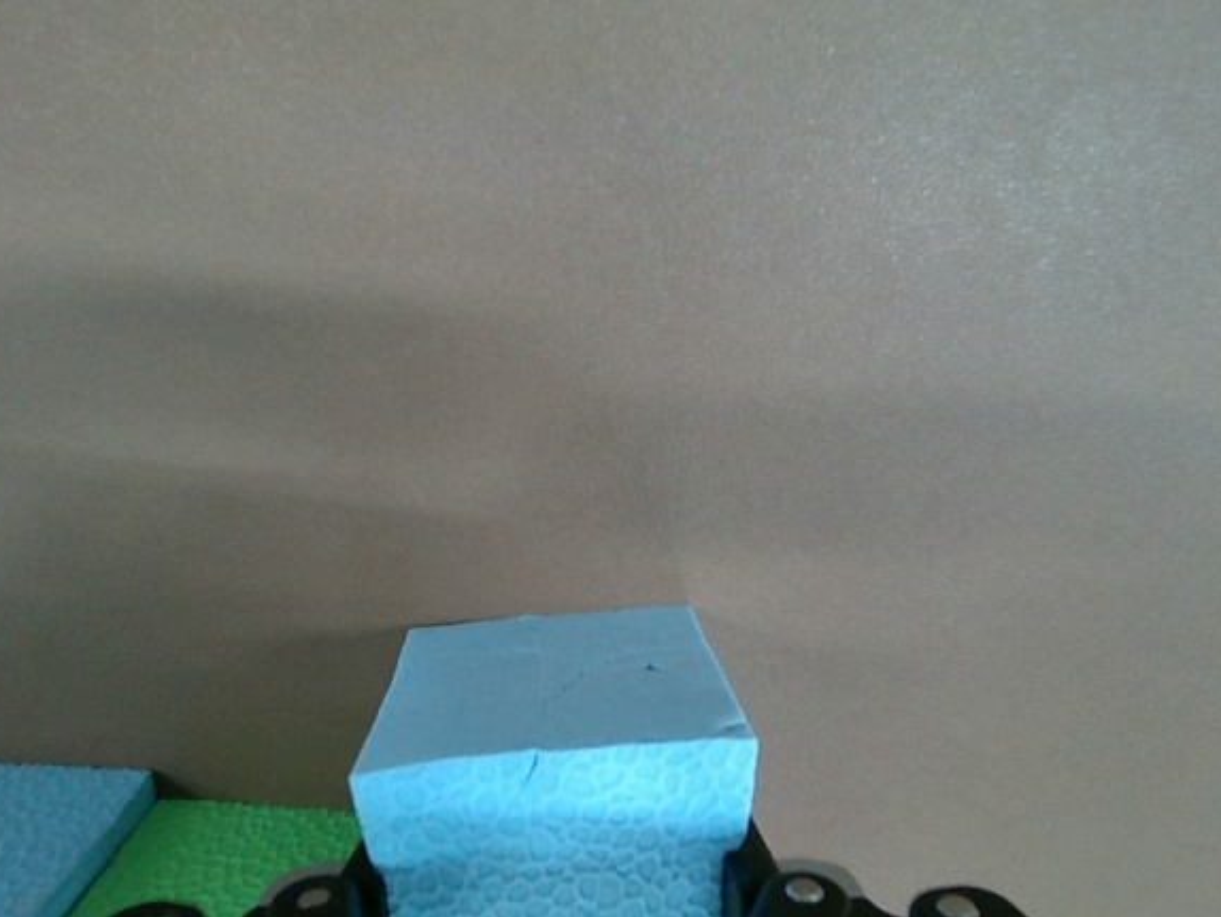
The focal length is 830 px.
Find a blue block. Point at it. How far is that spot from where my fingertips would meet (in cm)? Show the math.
Where the fingertips would meet: at (567, 813), depth ≈ 16.4 cm
Blue block: at (554, 775), depth ≈ 11.8 cm
Forward = object depth - fingertip depth = 11.8 - 16.4 = -4.6 cm
Right of the fingertips ≈ 0.1 cm
Down from the fingertips ≈ -2.2 cm
Straight-line distance = √(forward² + right² + down²) = √((-4.6)² + 0.1² + (-2.2)²) = 5.1 cm
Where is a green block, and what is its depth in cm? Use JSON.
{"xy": [213, 856], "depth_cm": 16.7}
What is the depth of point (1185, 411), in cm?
17.0
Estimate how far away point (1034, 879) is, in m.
0.203
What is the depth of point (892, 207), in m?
0.155
